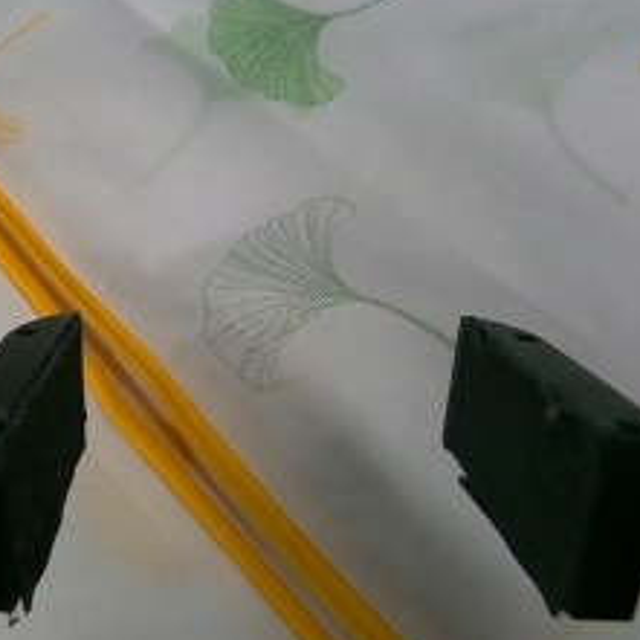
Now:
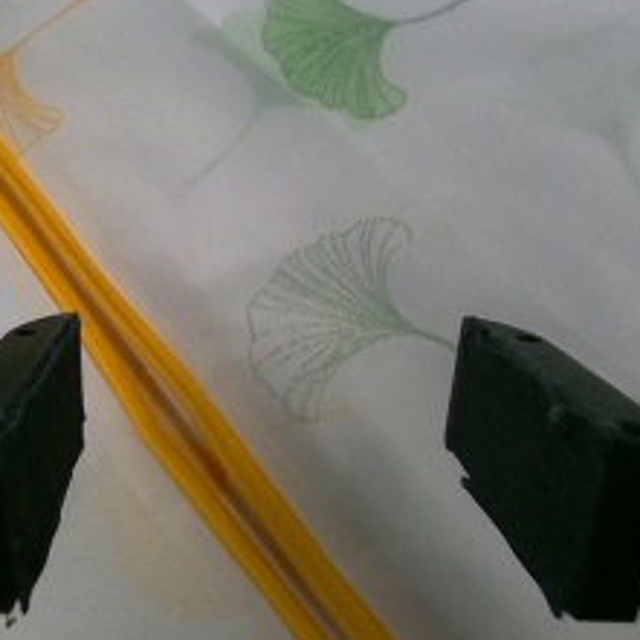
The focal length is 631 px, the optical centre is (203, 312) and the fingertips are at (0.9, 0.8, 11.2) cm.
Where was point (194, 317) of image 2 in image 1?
[154, 302]
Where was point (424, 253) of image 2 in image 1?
[366, 226]
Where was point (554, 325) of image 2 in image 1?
[494, 287]
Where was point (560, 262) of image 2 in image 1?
[494, 225]
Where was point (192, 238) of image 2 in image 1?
[149, 229]
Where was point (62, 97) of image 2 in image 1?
[23, 108]
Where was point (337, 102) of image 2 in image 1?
[279, 93]
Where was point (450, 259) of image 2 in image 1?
[390, 229]
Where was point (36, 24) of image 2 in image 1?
out of view
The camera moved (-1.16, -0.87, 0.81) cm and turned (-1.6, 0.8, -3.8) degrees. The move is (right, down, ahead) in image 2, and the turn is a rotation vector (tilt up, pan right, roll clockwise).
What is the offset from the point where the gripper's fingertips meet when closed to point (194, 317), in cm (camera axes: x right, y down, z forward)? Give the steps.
Match in image 1: (154, 302)
Lens distortion: small
Without the rotation = (154, 302) rotated by (1.6, -0.8, 3.8) degrees = (146, 281)
Parallax in x = 146 - 194 = -48 px
Pixels from centre = 146 - 203 = -57 px
Depth = (focal length × move right - pixels from centre × move ahead) / parallax = (631 × (-1.16) - (-57) × 0.81) / (-48) = (-731.96 - (-46.17)) / (-48) = -685.79 / (-48) = 14.3 cm
Right of the camera = (x - centre x) × depth / focal length = (194 - 203) × 14.3 / 631 = -0.2 cm
Down from the camera = (y - centre y) × depth / focal length = (317 - 312) × 14.3 / 631 = 0.1 cm
Offset = (right, down, depth) - fingertips = (-0.2, 0.1, 14.3) - (0.9, 0.8, 11.2) = (-1.1, -0.7, 3.1) cm
Is that point where the fingertips would close? no
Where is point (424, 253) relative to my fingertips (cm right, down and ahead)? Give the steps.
Match in image 1: (366, 226)
Lens distortion: small
Without the rotation = (366, 226) rotated by (1.6, -0.8, 3.8) degrees = (363, 219)
Parallax in x = 363 - 424 = -61 px
Pixels from centre = 363 - 203 = 160 px
Depth = (focal length × move right - pixels from centre × move ahead) / parallax = (631 × (-1.16) - 160 × 0.81) / (-61) = (-731.96 - 129.6) / (-61) = -861.56 / (-61) = 14.1 cm
Right of the camera = (x - centre x) × depth / focal length = (424 - 203) × 14.1 / 631 = 4.9 cm
Down from the camera = (y - centre y) × depth / focal length = (253 - 312) × 14.1 / 631 = -1.3 cm
Offset = (right, down, depth) - fingertips = (4.9, -1.3, 14.1) - (0.9, 0.8, 11.2) = (4.0, -2.1, 2.9) cm
Is that point where the fingertips would close? no
